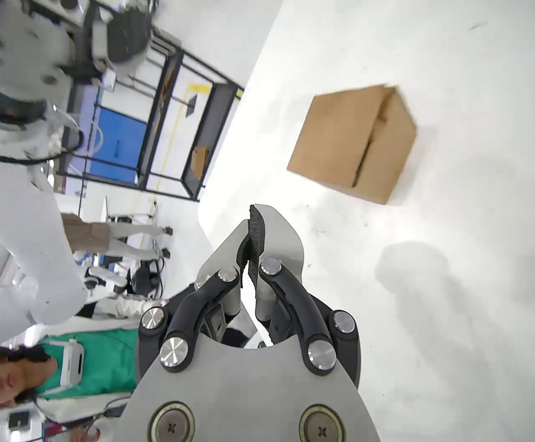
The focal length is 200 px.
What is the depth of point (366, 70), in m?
0.242
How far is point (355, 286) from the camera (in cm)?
22.5
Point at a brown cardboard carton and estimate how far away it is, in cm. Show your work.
Location: (353, 145)
Opposite edges: (337, 189), (376, 86)
Size in the image = sqrt((376 - 337)**2 + (189 - 86)**2) = 110 px
Physical size ~ 8.5 cm
Distance from the camera = focal length * physical size / size in the image = 200 * 8.5 / 110 = 15.5 cm
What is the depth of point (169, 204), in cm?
255.5
